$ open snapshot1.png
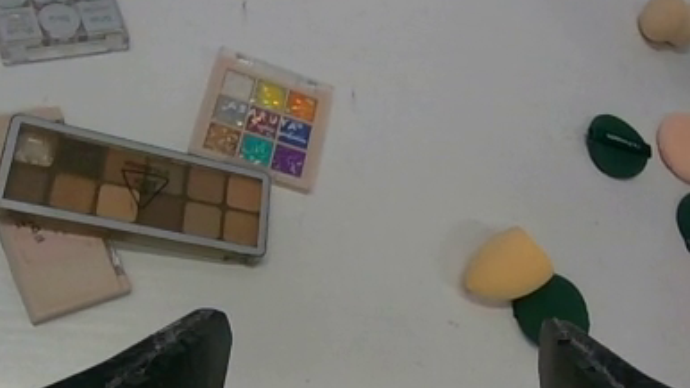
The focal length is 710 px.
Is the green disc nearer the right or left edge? right
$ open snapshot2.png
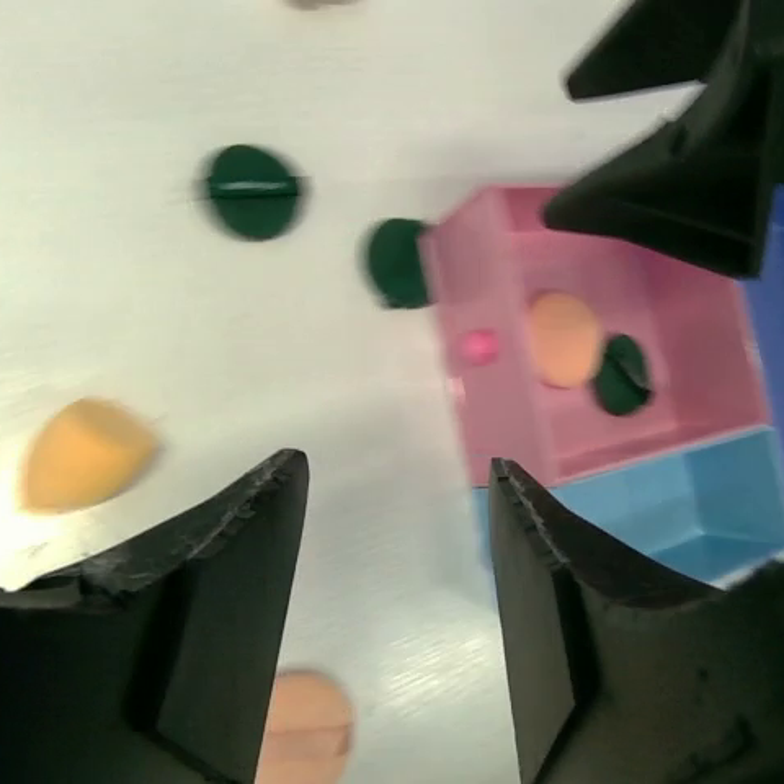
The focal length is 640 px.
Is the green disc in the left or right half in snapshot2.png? left
